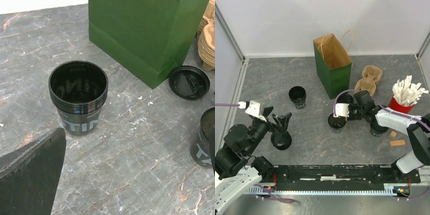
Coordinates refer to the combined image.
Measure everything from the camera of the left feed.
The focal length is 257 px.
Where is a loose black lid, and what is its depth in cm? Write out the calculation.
Position in the image: (189, 82)
Opposite edges: (169, 82), (210, 82)
Size in the image = 210 - 169 = 41 px
Real size: about 9.4 cm
Distance = focal length * real size / size in the image = 257 * 9.4 / 41 = 58.9 cm
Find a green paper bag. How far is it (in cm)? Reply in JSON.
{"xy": [151, 12], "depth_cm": 43.9}
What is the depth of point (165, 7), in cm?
41.3
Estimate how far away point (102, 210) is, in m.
0.40
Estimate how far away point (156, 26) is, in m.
0.45
